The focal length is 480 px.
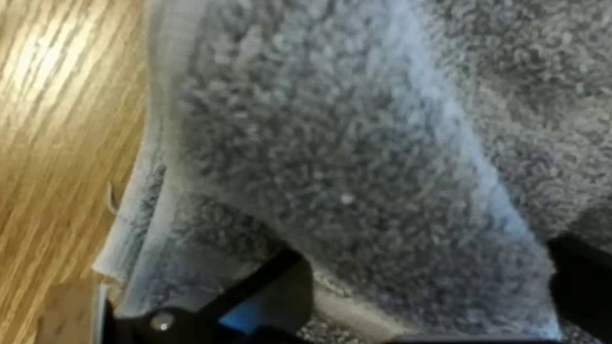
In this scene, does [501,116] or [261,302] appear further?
[501,116]

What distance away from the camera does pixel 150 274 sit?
0.502 feet

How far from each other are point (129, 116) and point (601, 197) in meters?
0.14

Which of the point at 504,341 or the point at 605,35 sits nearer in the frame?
the point at 504,341

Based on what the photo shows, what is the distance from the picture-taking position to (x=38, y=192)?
0.15 metres

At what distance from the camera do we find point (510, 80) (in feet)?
0.46

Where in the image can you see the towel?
(330, 110)

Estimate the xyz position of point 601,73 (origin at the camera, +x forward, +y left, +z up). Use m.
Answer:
(0.138, -0.087, 0.029)

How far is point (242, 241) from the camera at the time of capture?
14.8 centimetres

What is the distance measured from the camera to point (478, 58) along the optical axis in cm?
13.9

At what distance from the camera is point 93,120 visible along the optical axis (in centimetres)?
14.3

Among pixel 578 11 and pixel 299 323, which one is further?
pixel 578 11

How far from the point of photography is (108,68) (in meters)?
0.14

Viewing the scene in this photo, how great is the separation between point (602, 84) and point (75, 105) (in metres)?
0.15

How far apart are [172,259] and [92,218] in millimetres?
28

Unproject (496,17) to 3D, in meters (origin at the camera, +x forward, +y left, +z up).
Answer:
(0.136, -0.055, 0.044)

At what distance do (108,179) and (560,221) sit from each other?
140 mm

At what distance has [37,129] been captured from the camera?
14.3 cm
